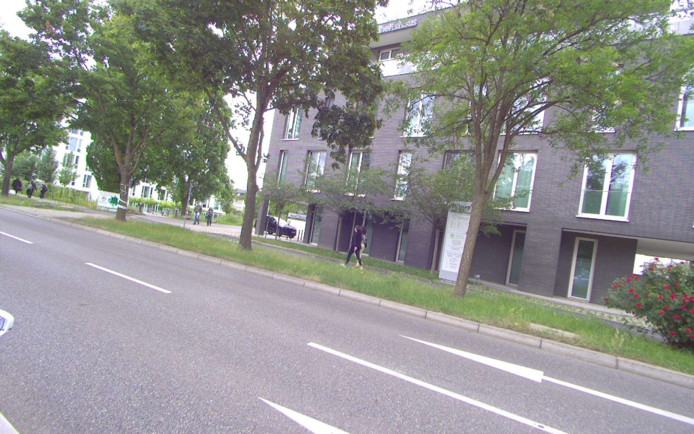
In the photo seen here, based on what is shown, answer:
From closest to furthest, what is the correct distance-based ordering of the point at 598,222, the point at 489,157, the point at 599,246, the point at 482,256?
the point at 489,157 → the point at 598,222 → the point at 599,246 → the point at 482,256

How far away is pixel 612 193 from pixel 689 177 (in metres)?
2.30

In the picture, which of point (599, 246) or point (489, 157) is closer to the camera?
point (489, 157)

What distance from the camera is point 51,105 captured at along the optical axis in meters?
17.6

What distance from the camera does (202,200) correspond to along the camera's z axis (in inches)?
1393

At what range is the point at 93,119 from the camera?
770 inches

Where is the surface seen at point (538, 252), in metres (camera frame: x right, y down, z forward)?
(8.29, 1.09, 15.54)

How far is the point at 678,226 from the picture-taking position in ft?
42.7

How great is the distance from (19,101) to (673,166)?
26.1m

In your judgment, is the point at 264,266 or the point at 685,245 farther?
the point at 685,245

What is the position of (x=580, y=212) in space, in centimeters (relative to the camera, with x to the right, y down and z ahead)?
(974, -59, 1499)

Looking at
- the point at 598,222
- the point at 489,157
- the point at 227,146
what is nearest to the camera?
the point at 489,157

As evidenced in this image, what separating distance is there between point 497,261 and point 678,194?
284 inches

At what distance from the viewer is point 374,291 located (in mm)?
7926

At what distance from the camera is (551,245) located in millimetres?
15312

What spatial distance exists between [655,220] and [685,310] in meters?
9.58

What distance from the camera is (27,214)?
1744cm

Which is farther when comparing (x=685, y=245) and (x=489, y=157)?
(x=685, y=245)

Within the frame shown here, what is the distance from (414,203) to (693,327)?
11275 millimetres

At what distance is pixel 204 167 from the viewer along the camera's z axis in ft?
117

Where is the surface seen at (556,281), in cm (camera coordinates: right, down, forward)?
(897, 229, 1543)

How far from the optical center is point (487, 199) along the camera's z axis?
862 centimetres

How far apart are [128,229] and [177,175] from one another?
993 inches
